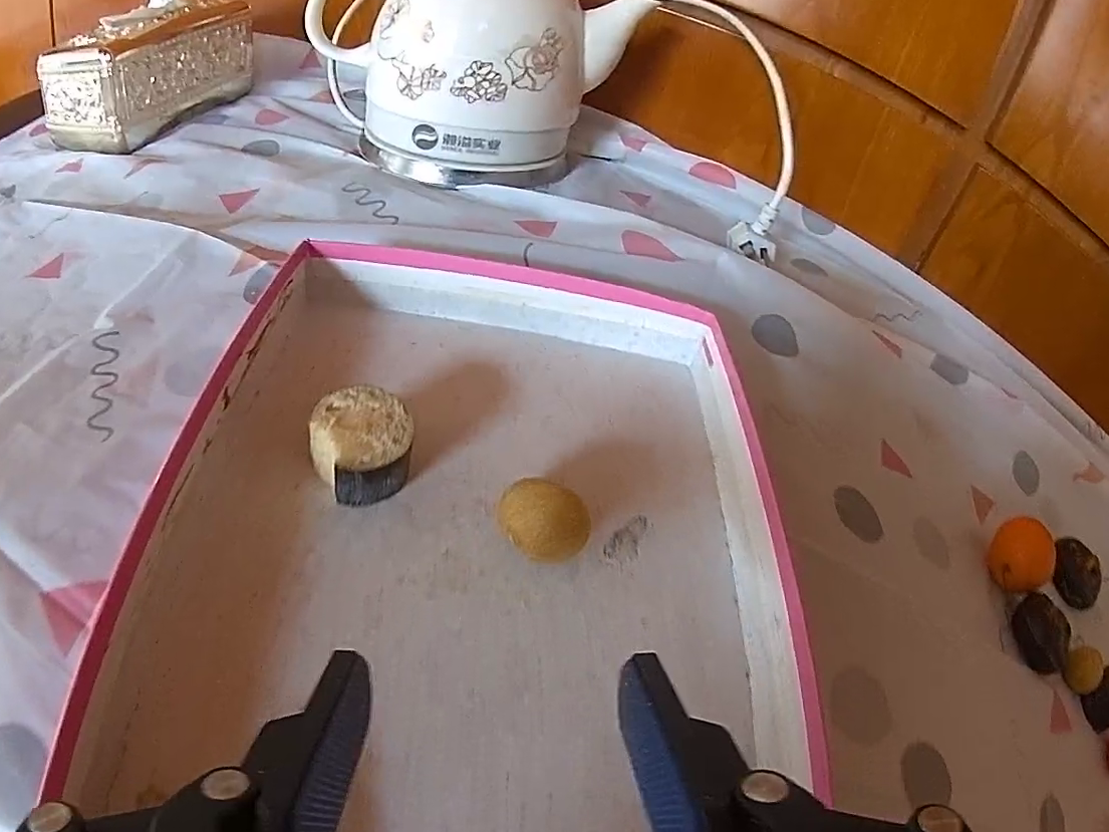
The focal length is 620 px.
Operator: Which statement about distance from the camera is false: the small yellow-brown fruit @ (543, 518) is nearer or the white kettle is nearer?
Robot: the white kettle is nearer
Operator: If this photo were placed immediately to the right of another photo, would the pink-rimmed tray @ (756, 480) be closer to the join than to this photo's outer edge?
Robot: no
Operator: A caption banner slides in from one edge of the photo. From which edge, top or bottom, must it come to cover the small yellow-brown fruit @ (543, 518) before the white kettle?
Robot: bottom
